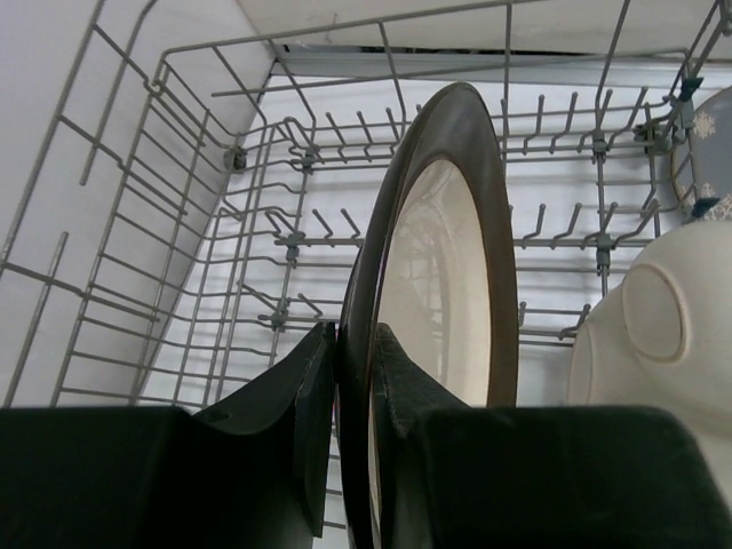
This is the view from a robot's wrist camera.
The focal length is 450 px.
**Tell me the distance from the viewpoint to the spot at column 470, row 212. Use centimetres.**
24.1 centimetres

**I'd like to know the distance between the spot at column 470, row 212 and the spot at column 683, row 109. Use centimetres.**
26.3 centimetres

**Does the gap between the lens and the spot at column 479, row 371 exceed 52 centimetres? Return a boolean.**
False

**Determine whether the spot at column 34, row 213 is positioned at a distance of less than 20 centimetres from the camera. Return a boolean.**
False

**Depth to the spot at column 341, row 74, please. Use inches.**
22.6 inches

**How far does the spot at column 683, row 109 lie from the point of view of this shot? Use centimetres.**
36.6 centimetres

